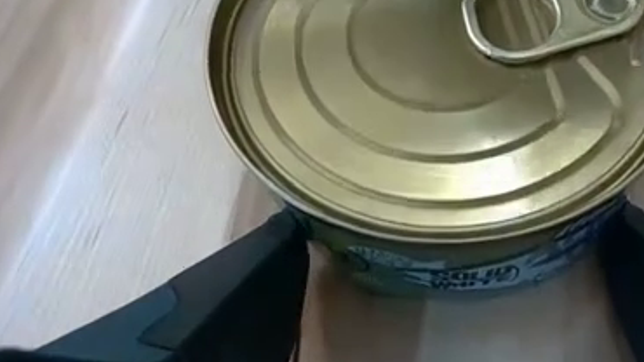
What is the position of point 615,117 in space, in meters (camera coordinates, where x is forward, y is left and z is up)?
(0.076, -0.043, 0.009)

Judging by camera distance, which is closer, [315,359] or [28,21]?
[315,359]

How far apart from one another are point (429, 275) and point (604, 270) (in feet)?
0.116

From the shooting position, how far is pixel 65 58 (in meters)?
0.143

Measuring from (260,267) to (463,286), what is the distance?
0.033 m

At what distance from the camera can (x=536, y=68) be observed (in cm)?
8.0

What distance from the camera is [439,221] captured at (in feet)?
0.247

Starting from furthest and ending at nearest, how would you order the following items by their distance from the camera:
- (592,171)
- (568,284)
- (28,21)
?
(28,21) > (568,284) > (592,171)

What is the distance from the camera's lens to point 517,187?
0.075 m

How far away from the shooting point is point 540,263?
0.085 m

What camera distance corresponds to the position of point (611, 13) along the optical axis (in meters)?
0.080

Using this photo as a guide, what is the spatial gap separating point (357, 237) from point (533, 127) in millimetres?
30

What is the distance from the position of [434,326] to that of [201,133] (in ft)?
0.208

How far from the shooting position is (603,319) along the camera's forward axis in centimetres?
9.2

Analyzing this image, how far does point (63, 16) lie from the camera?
5.86 inches

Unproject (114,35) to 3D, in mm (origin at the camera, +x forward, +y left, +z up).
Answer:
(143, 49, 35)

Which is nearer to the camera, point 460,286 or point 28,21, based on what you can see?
point 460,286

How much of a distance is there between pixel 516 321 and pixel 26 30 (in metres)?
0.134

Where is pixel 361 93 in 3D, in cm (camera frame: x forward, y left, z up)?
(8.5, -0.6, 1.3)

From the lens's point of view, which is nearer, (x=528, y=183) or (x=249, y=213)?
(x=528, y=183)

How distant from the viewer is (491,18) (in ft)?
0.277

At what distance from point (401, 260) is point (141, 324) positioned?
3.5 centimetres

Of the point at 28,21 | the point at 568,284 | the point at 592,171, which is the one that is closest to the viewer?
the point at 592,171
